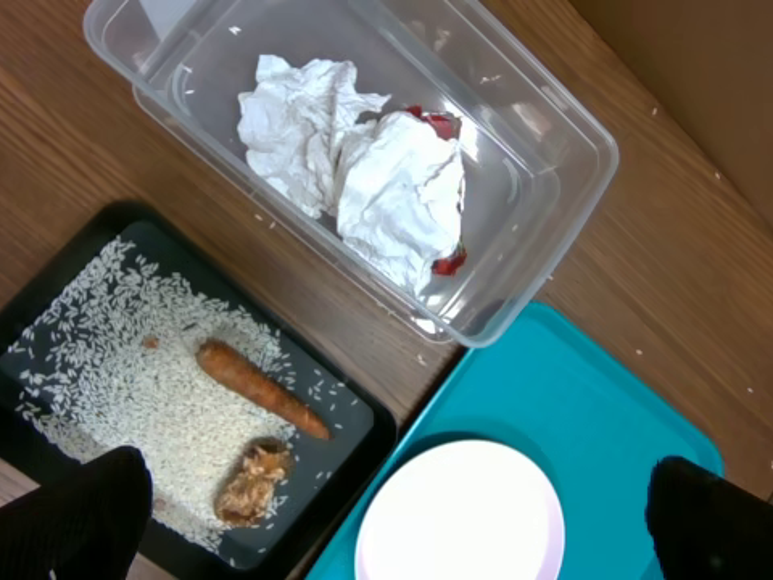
Prompt: Along the approach axis only, how far from the fingertips to the carrot stick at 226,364?
Response: 25.0 centimetres.

Prompt: Along the approach axis only, how far from the fingertips to the bare teal tray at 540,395?
Response: 31.5 centimetres.

Prompt: Give the horizontal offset in the image from the fingertips to the carrot stick.
Response: 12.9 centimetres left.

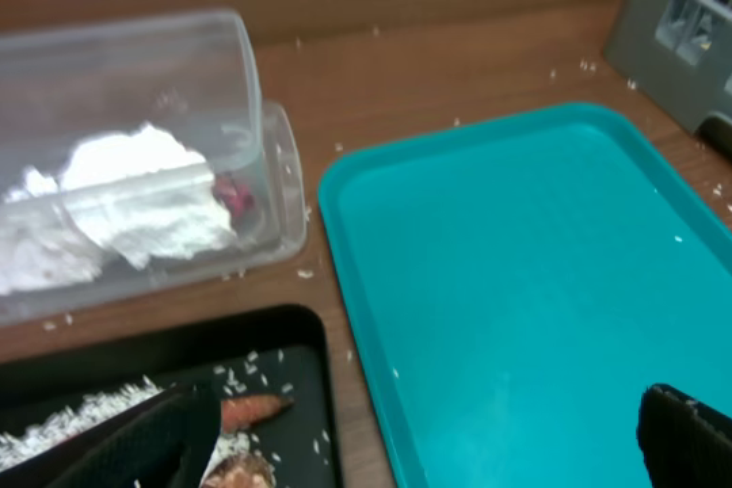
Prompt: Along the approach axis only, how far from the fingertips to the black tray at 45,384?
Response: 12.9 centimetres.

Prompt: Along the approach axis only, how far from the fingertips to the bare teal tray at 555,286?
Response: 21.5 centimetres.

Prompt: Give the horizontal offset in the image from the fingertips to the black tray at 45,384.
Response: 23.3 centimetres left.

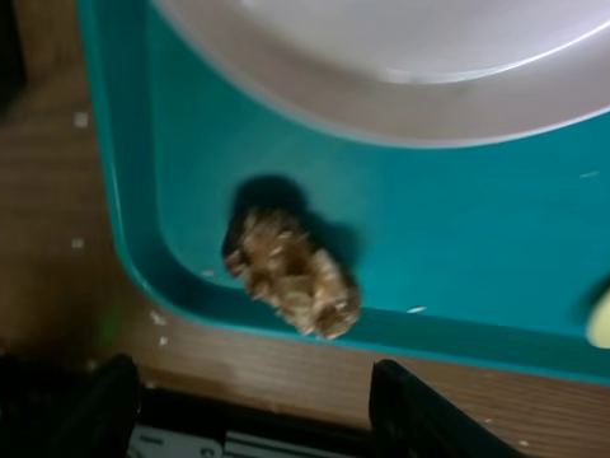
Prompt: Along the approach axis only, how far from the fingertips to the teal tray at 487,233?
Response: 7.8 centimetres.

Prompt: Along the approach axis only, how far from the fingertips to the brown food chunk?
Response: 7.1 centimetres.

Prompt: Give the horizontal offset in the image from the fingertips to the brown food chunk.
Response: 1.5 centimetres right.

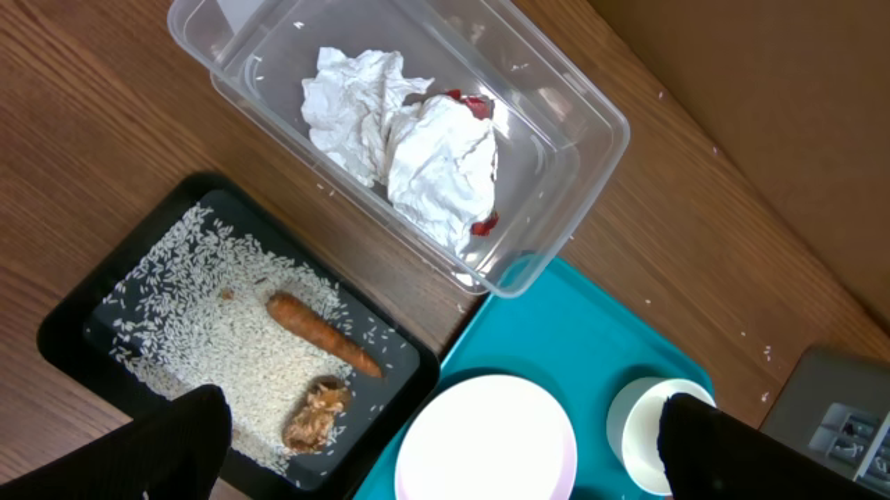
Prompt: Along the approach axis only, how far from the fingertips to the black tray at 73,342?
Response: 22.0 centimetres.

Prompt: Along the approach axis only, how far from the fingertips to the carrot stick?
Response: 24.9 centimetres.

Prompt: Give the horizontal offset in the image from the fingertips to the black tray.
Response: 30.2 centimetres left.

